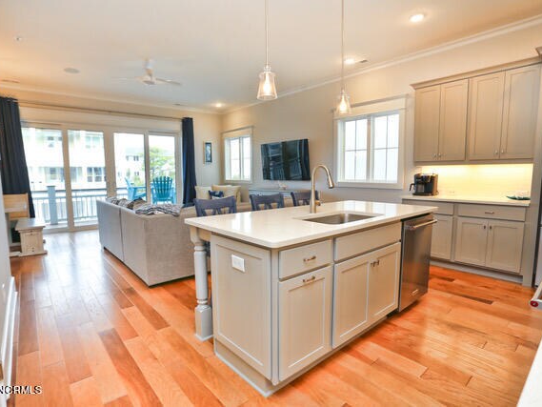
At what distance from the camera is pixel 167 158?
7.23 metres

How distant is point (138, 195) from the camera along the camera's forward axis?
22.3 ft

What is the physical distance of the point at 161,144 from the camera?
712 cm

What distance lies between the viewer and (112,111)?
6.32 metres

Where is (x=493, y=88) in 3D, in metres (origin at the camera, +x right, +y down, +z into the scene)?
(2.46, -1.27, 3.37)

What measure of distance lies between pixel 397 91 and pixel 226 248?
382cm

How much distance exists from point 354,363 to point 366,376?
131 millimetres

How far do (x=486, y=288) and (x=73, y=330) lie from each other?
3.90 meters

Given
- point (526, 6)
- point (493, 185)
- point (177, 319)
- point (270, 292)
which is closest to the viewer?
point (270, 292)

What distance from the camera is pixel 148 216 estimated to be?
310 centimetres

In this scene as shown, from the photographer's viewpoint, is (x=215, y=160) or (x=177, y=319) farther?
(x=215, y=160)

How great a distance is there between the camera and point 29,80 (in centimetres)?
503

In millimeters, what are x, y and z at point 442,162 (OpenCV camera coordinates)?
(2158, -516, 3830)

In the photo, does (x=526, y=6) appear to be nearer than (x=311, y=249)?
No

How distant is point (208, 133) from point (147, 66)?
3.47 meters

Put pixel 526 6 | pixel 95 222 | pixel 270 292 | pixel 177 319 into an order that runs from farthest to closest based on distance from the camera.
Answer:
pixel 95 222 → pixel 526 6 → pixel 177 319 → pixel 270 292

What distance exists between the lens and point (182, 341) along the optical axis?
2207 millimetres

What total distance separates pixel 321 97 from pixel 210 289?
13.0 ft

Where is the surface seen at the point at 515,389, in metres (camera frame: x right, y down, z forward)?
(1.39, 1.06, 1.74)

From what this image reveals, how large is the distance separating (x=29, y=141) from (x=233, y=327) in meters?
6.02

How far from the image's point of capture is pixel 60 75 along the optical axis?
15.8 feet

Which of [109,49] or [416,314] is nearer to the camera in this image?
[416,314]

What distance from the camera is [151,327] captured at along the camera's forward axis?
7.87ft
